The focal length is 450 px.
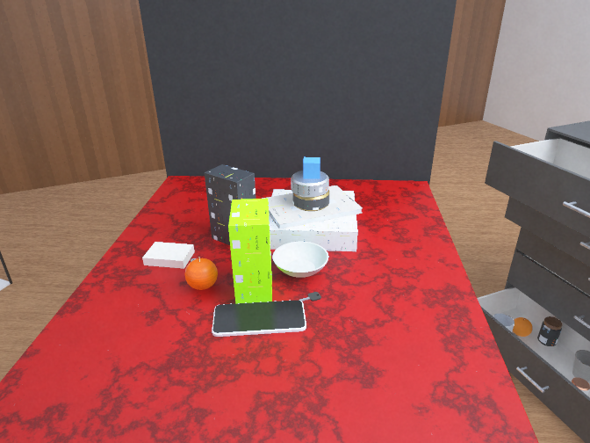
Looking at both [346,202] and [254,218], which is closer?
[254,218]

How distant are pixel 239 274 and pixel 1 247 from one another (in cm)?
230.2

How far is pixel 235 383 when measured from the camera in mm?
673

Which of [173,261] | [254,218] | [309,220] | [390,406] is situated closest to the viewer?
[390,406]

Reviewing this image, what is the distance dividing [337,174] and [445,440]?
2.822ft

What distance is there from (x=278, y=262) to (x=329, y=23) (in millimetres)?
633

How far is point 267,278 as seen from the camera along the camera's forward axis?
0.804 metres

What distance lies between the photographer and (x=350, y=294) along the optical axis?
855 millimetres

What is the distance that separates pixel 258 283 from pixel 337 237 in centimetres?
23.8

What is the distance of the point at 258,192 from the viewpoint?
1257 mm

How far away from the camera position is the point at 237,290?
813 millimetres

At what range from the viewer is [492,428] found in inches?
23.79

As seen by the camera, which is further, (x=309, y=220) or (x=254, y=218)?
(x=309, y=220)

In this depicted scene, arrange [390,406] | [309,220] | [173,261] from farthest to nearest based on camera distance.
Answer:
[309,220] → [173,261] → [390,406]

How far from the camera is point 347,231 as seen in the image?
3.155 ft

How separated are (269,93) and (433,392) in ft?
2.872

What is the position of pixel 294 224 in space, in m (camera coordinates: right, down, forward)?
(-0.001, 0.007, 0.981)

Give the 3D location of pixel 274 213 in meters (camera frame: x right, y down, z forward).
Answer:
(-0.047, -0.019, 1.010)

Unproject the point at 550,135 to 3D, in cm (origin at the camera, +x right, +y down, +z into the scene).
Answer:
(90.3, -30.3, 160.6)

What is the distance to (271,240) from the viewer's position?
3.234 ft

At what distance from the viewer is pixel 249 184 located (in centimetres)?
95.0

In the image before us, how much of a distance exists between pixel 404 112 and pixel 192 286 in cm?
74.9
